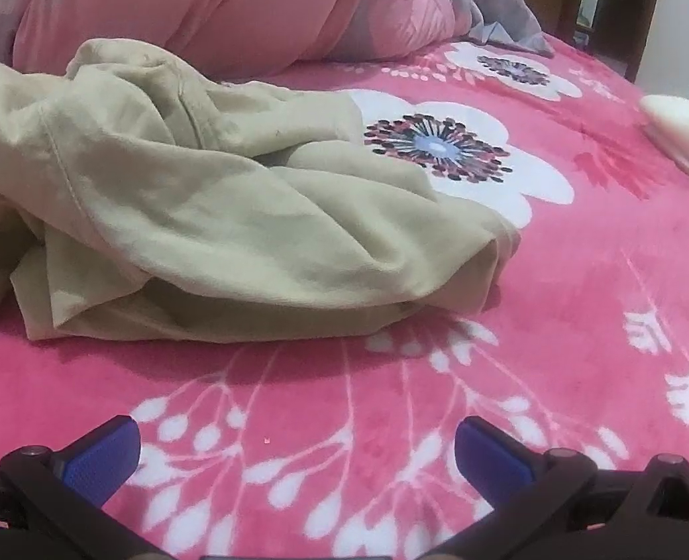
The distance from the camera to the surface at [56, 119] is 6 inches.
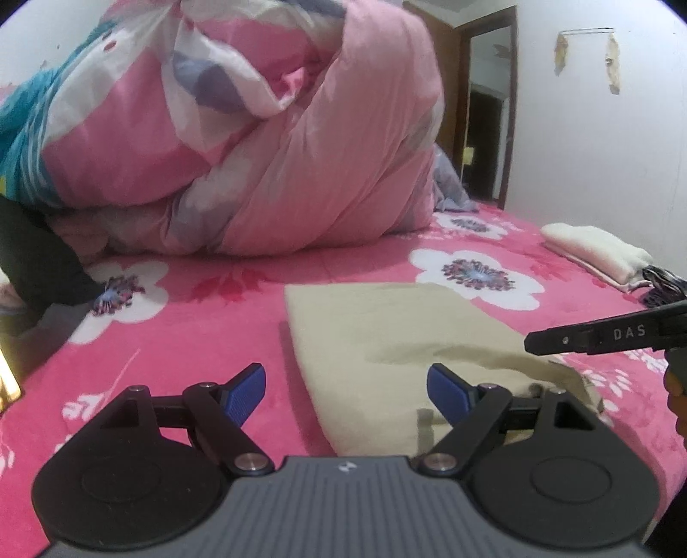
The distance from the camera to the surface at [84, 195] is 15 inches.
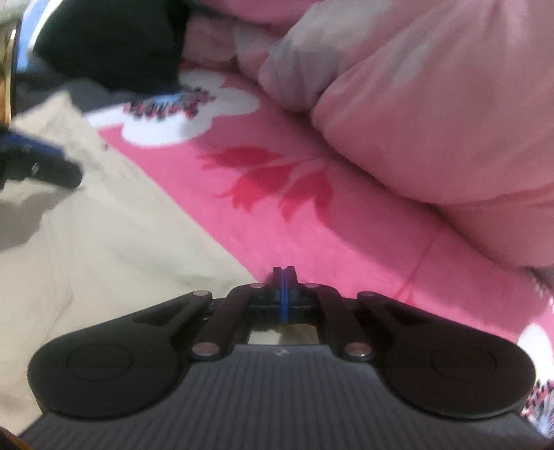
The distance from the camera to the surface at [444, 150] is 5 inches.
